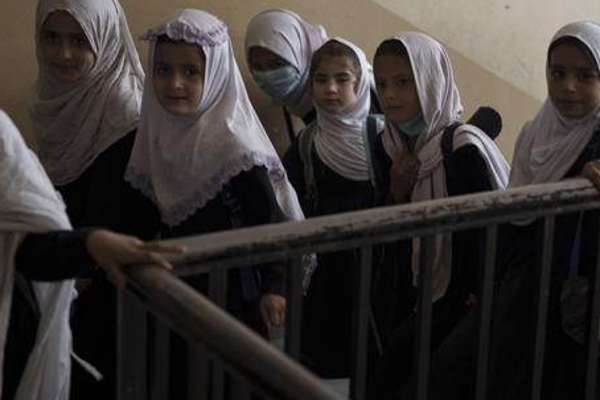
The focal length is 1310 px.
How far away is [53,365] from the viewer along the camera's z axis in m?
2.17

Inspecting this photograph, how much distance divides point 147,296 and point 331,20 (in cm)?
312

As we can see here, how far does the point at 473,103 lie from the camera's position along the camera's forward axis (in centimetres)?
504

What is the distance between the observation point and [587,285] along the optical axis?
2.55m

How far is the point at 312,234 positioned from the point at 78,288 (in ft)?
4.31

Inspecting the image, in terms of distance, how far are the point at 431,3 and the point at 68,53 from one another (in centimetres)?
194

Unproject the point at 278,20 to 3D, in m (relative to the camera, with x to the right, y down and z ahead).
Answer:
(-0.07, -0.59, 4.30)

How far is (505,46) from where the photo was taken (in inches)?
200

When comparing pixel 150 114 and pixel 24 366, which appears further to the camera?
pixel 150 114

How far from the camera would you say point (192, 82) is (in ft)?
9.70

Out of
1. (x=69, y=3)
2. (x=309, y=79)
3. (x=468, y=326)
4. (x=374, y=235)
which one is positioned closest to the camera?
(x=374, y=235)

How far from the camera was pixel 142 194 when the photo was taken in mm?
2978

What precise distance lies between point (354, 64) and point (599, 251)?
5.55 feet

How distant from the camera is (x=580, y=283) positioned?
2575mm

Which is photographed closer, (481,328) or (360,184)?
(481,328)

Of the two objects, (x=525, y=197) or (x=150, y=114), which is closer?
(x=525, y=197)

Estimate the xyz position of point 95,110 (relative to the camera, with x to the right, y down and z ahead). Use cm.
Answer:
(-49, -22, 324)

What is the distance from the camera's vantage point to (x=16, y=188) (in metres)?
2.06

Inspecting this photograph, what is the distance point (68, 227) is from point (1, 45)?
2.16 m

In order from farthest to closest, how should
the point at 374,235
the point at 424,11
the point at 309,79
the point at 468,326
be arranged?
the point at 424,11
the point at 309,79
the point at 468,326
the point at 374,235

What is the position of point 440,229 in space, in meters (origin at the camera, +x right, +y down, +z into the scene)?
(0.21, 0.04, 1.94)

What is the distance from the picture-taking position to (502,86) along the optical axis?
5087mm

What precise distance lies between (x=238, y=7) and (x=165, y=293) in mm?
2977
